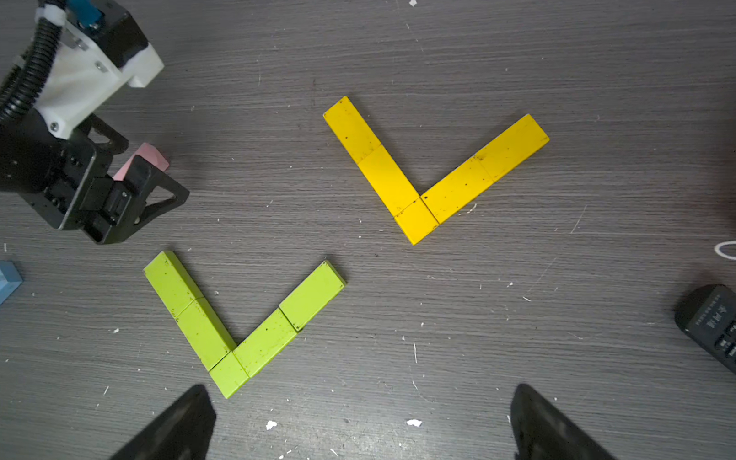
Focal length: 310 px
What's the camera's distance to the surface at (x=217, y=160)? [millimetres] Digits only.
336
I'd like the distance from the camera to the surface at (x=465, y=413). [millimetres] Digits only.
273
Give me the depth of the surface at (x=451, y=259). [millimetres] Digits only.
288
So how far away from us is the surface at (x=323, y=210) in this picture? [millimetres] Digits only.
312
